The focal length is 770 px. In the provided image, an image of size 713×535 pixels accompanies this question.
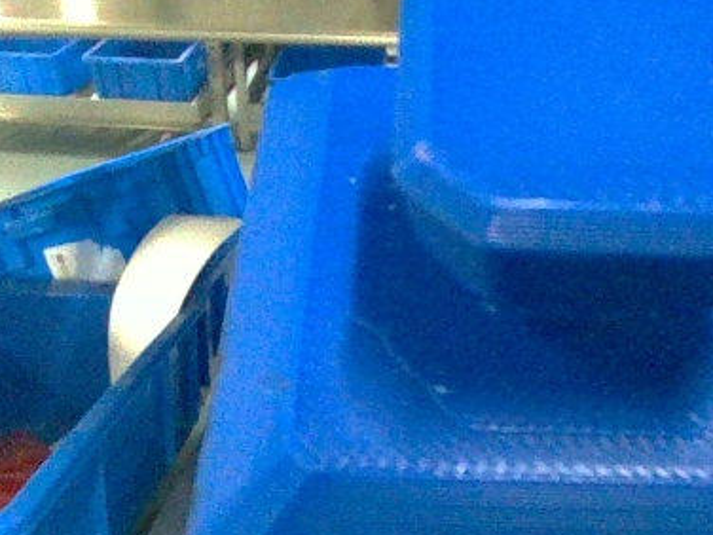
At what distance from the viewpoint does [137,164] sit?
3.184 ft

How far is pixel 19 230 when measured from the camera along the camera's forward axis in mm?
990

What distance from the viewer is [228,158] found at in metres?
1.290

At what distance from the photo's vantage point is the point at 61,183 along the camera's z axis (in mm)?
969

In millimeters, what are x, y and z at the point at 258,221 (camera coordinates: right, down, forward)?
(-8, -4, 64)

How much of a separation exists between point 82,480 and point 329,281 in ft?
1.972

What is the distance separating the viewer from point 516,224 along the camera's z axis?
52 mm

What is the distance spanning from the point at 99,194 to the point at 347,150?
3.177 ft

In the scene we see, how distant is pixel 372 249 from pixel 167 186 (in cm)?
97.6

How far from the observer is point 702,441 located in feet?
0.178

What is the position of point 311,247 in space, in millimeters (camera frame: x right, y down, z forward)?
(-3, -1, 61)

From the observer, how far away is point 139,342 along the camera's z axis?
36.28 inches

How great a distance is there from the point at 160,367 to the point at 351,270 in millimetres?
770

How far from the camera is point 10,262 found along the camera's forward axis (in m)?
1.003

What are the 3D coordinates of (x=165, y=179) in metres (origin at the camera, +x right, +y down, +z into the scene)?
(-0.238, -0.109, 1.001)

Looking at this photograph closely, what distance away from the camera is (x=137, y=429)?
72.1 cm

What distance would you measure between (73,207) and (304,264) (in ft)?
3.237
